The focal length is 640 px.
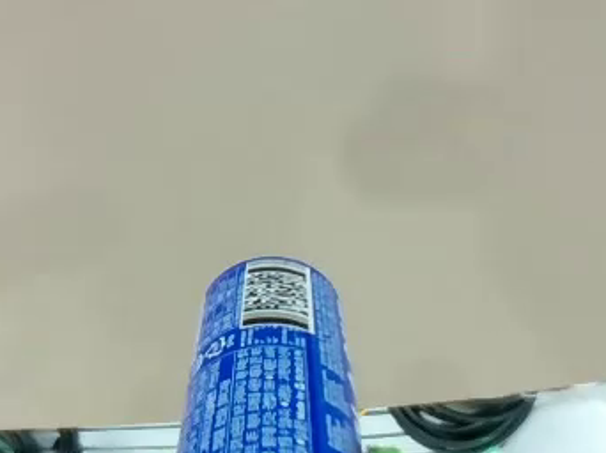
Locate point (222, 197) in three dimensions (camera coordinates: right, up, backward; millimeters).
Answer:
(-48, 18, -383)

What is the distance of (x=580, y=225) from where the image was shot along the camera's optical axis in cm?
35.4

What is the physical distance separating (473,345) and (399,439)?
0.687 ft

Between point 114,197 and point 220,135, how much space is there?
0.275ft

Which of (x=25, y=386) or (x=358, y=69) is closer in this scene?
(x=358, y=69)

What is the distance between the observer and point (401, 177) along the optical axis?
361 mm

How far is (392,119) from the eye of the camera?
1.142 feet

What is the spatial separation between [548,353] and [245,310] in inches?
11.98

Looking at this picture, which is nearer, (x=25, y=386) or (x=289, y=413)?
(x=289, y=413)

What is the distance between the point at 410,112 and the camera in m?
0.345

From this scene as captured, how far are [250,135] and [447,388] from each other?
0.210 metres

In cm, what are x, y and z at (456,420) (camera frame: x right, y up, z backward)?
(13.7, -16.6, -53.4)

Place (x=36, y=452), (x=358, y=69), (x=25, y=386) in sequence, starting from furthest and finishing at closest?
(x=36, y=452), (x=25, y=386), (x=358, y=69)

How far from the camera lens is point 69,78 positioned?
1.193ft

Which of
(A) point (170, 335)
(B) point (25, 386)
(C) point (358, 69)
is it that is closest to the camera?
(C) point (358, 69)

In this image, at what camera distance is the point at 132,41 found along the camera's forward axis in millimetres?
350

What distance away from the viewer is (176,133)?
1.214ft

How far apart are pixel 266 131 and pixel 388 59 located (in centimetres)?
8.0

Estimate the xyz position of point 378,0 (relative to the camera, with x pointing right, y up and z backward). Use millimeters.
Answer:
(41, 118, -322)

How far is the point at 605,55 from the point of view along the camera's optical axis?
31.3cm

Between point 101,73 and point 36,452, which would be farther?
point 36,452

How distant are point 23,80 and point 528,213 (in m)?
0.313

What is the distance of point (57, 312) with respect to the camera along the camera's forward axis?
0.439 metres
